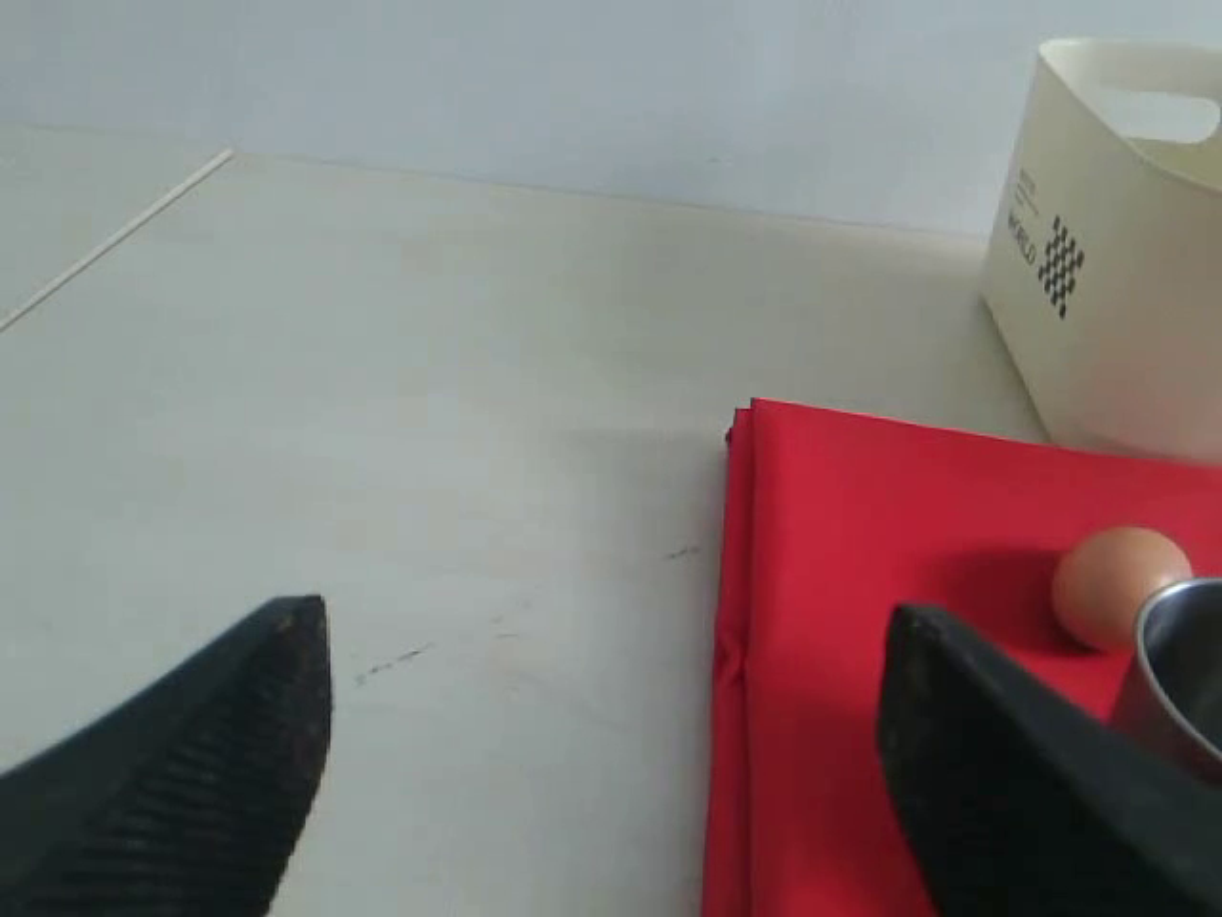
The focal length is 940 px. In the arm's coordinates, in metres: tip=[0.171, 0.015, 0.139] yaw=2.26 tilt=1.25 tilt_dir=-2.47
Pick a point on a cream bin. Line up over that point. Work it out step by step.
Cream bin: pixel (1127, 249)
Where the gripper would land: below the image
Gap right in the image: about 0.215 m
Gap up in the image: about 0.272 m
Image right, in the arm's axes = (cos(yaw), sin(yaw)) = (cos(2.26), sin(2.26)) = (-0.636, 0.772)
Image up, in the arm's axes = (-sin(yaw), cos(yaw)) = (-0.772, -0.636)
Move = gap right * image right + gap up * image up = 0.215 * (-0.636, 0.772) + 0.272 * (-0.772, -0.636) = (-0.347, -0.007) m
Target = tip + move = (0.171, 0.015) + (-0.347, -0.007) = (-0.176, 0.008) m
Length of the move = sqrt((-0.347)^2 + (-0.007)^2) = 0.347 m
Lined up before the move (within 0.02 m)? 0.347 >= 0.02, so no
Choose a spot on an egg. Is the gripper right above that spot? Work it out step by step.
Egg: pixel (1119, 583)
Where the gripper would land: below the image
Gap right in the image: about 0.176 m
Gap up in the image: about 0.138 m
Image right, in the arm's axes = (cos(yaw), sin(yaw)) = (cos(2.26), sin(2.26)) = (-0.636, 0.772)
Image up, in the arm's axes = (-sin(yaw), cos(yaw)) = (-0.772, -0.636)
Move = gap right * image right + gap up * image up = 0.176 * (-0.636, 0.772) + 0.138 * (-0.772, -0.636) = (-0.218, 0.048) m
Target = tip + move = (0.171, 0.015) + (-0.218, 0.048) = (-0.047, 0.063) m
Length of the move = sqrt((-0.218)^2 + 0.048^2) = 0.223 m
Lined up (within 0.02 m)? 0.223 >= 0.02, so no
